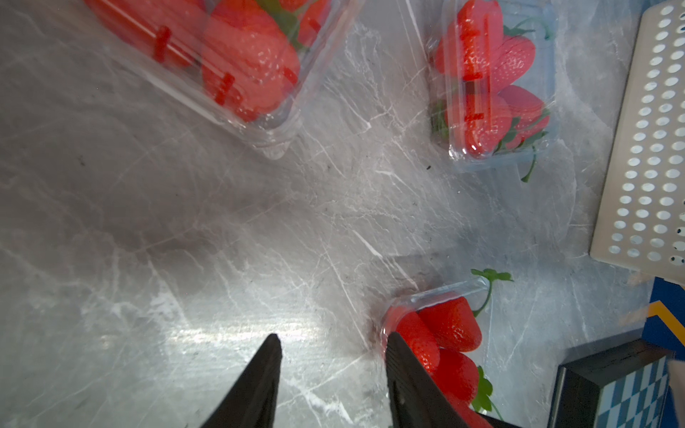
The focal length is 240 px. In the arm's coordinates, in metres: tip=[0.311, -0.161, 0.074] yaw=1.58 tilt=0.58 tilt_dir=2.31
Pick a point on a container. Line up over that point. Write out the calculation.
Container: at (491, 40)
Going straight down, the gripper lands at: (293, 289)
Offset right in the picture ≈ 0.113 m
Offset up in the picture ≈ 0.141 m
Picture right, in the arm's axes = (cos(yaw), sin(yaw)) = (cos(1.58), sin(1.58)) = (-0.009, 1.000)
Picture up, in the arm's axes = (-sin(yaw), cos(yaw)) = (-1.000, -0.009)
Move = offset right · picture right + offset up · picture up = 0.113 · (-0.009, 1.000) + 0.141 · (-1.000, -0.009) = (-0.142, 0.112) m
Target = tip + move = (0.311, -0.161) + (-0.142, 0.112) = (0.169, -0.049) m
Distance to move = √((-0.142)² + 0.112²) = 0.181 m
Lined up before the move (within 0.02 m)? 0.181 ≥ 0.02, so no
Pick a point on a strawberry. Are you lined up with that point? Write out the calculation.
Strawberry: at (412, 329)
Going straight down, the gripper lands at: (293, 289)
Offset right in the picture ≈ 0.080 m
Offset up in the picture ≈ -0.035 m
Picture right, in the arm's axes = (cos(yaw), sin(yaw)) = (cos(1.58), sin(1.58)) = (-0.009, 1.000)
Picture up, in the arm's axes = (-sin(yaw), cos(yaw)) = (-1.000, -0.009)
Move = offset right · picture right + offset up · picture up = 0.080 · (-0.009, 1.000) + (-0.035) · (-1.000, -0.009) = (0.034, 0.080) m
Target = tip + move = (0.311, -0.161) + (0.034, 0.080) = (0.345, -0.081) m
Distance to move = √(0.034² + 0.080²) = 0.087 m
Lined up (within 0.02 m)? 0.087 ≥ 0.02, so no
